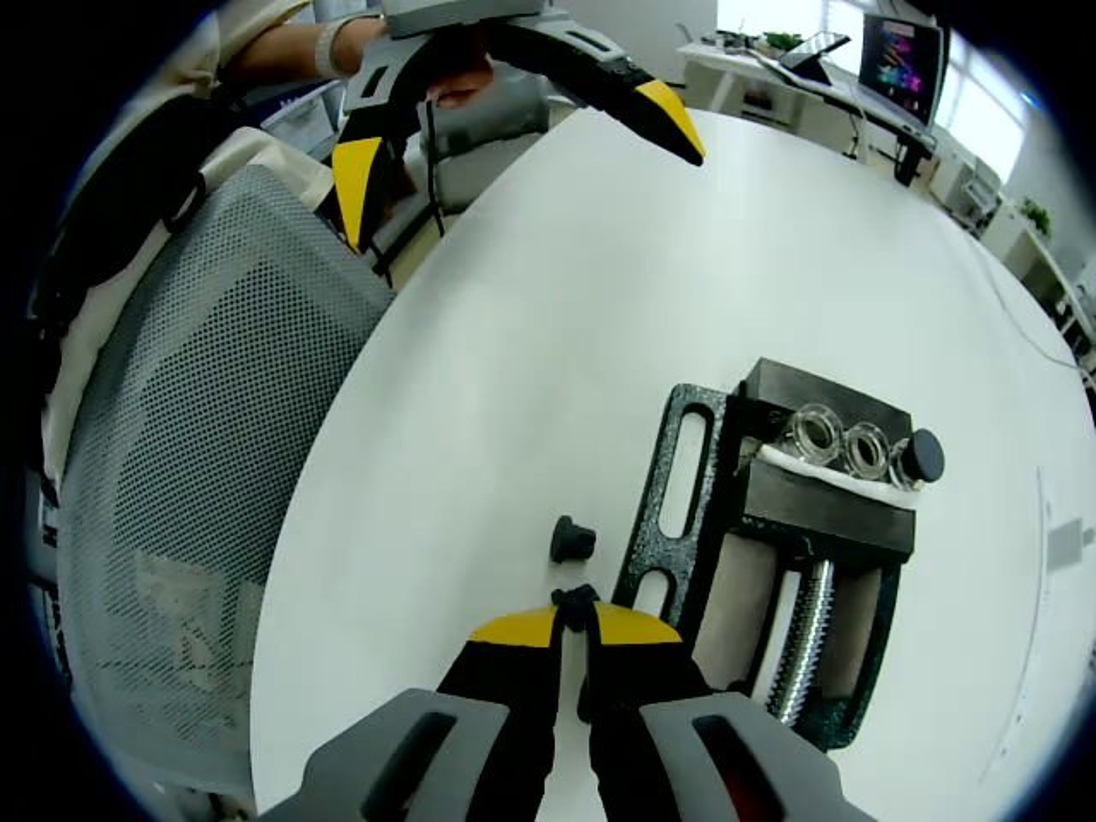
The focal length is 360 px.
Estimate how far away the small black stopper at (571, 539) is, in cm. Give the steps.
Real size ≈ 1.6 cm
Endpoints: (551, 537), (594, 543)
Size in pixels = √((594 − 551)² + (543 − 537)²) = 43 px
Distance from the camera = focal length × real size / size in pixels = 360 × 1.6 / 43 = 13.4 cm
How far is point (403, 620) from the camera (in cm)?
13.1
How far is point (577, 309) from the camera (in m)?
0.19
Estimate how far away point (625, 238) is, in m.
0.21
